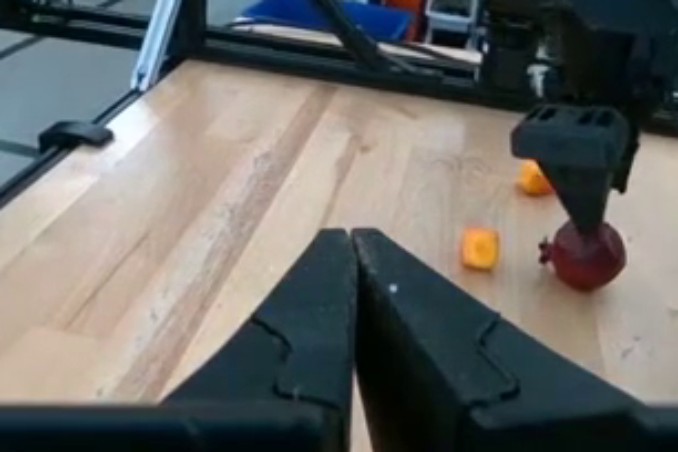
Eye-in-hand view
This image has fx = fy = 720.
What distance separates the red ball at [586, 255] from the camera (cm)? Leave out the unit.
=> 47.5
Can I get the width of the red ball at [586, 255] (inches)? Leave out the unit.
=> 1.8
